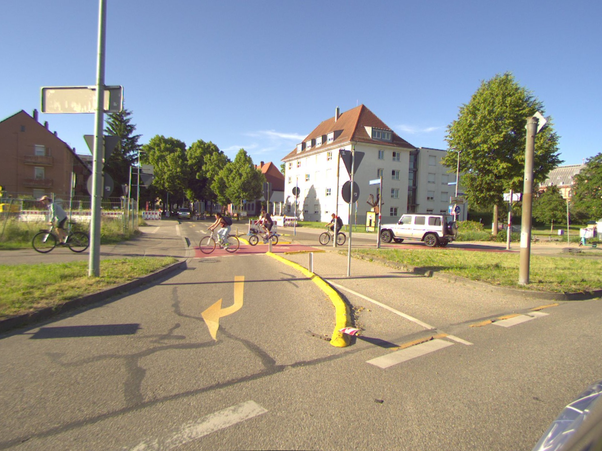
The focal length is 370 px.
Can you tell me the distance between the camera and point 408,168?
57.8m

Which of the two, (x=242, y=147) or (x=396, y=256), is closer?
(x=396, y=256)

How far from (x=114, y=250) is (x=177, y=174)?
2496 inches

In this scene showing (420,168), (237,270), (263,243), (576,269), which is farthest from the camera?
(420,168)

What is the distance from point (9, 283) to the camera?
21.2ft

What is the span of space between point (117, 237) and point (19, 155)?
4072 cm

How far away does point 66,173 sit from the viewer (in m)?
50.6

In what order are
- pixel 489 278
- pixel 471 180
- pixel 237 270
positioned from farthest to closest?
pixel 471 180
pixel 237 270
pixel 489 278

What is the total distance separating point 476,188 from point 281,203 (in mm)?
48821

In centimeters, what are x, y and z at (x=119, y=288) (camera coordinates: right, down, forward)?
(-350, 117, 705)

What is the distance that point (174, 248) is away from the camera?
1547 centimetres

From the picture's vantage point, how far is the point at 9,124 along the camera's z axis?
44.7 m

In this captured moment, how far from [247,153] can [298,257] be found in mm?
49195

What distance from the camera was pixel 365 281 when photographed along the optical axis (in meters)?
8.87

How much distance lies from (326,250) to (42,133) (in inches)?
1877

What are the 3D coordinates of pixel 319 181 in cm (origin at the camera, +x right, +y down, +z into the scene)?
(303, -702, 6174)

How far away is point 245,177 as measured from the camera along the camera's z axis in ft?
188

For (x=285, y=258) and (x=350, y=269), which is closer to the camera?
(x=350, y=269)

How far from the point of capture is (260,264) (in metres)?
11.6

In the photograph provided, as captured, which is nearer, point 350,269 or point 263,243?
point 350,269

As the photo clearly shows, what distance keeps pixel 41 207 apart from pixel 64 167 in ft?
19.1

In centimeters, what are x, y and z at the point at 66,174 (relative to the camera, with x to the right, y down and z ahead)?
(-3299, -691, 5066)

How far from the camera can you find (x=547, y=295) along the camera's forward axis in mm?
7867
